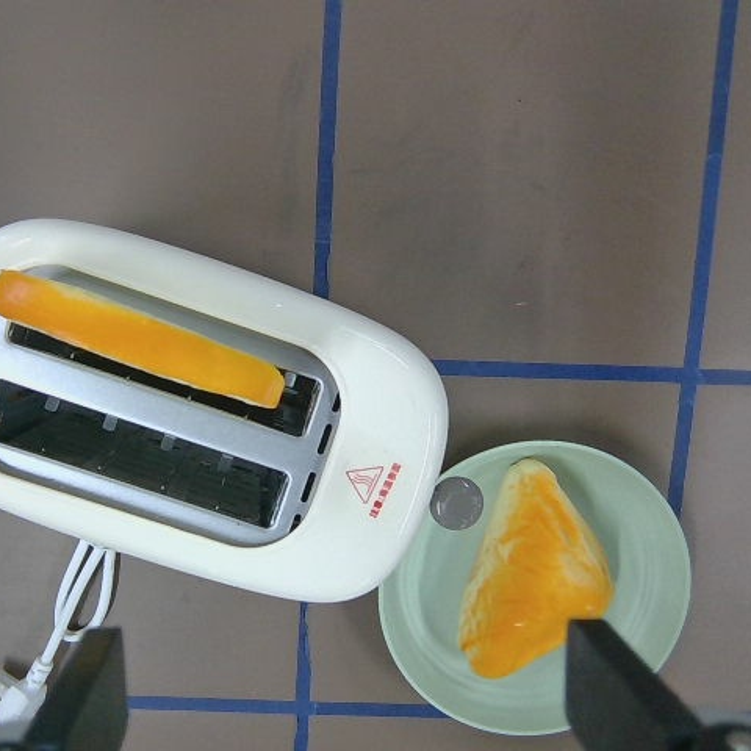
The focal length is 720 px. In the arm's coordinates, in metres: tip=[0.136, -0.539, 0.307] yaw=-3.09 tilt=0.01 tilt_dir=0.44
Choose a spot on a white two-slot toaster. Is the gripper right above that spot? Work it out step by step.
White two-slot toaster: at (299, 499)
Where the gripper would land: (318, 482)
Gap right in the image ≈ -0.008 m
Gap up in the image ≈ -0.009 m
Image right, in the arm's axes = (cos(yaw), sin(yaw)) = (cos(-3.09), sin(-3.09)) = (-0.999, -0.052)
Image up, in the arm's axes = (-sin(yaw), cos(yaw)) = (0.052, -0.999)
Move = gap right · image right + gap up · image up = -0.008 · (-0.999, -0.052) + (-0.009) · (0.052, -0.999) = (0.008, 0.009) m
Target = tip + move = (0.136, -0.539) + (0.008, 0.009) = (0.144, -0.530) m
Length of the move = √(0.008² + 0.009²) = 0.012 m
Lined up (within 0.02 m)? 0.012 < 0.02, so yes
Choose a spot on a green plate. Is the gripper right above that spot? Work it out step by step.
Green plate: at (629, 515)
Where the gripper would land: (318, 482)
Gap right in the image ≈ 0.207 m
Gap up in the image ≈ -0.066 m
Image right, in the arm's axes = (cos(yaw), sin(yaw)) = (cos(-3.09), sin(-3.09)) = (-0.999, -0.052)
Image up, in the arm's axes = (-sin(yaw), cos(yaw)) = (0.052, -0.999)
Move = gap right · image right + gap up · image up = 0.207 · (-0.999, -0.052) + (-0.066) · (0.052, -0.999) = (-0.210, 0.055) m
Target = tip + move = (0.136, -0.539) + (-0.210, 0.055) = (-0.074, -0.484) m
Length of the move = √((-0.210)² + 0.055²) = 0.217 m
Lined up (within 0.02 m)? 0.217 ≥ 0.02, so no
